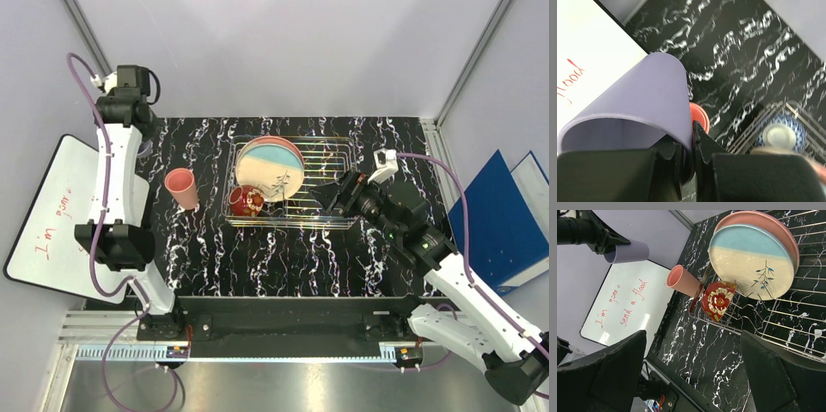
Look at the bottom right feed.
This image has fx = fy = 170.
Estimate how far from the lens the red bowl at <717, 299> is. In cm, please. 39.7
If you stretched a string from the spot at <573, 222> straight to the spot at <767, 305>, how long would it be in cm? 50.7
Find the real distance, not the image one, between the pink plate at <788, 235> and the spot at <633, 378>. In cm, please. 32.8
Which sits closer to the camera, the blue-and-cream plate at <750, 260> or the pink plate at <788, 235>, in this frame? pink plate
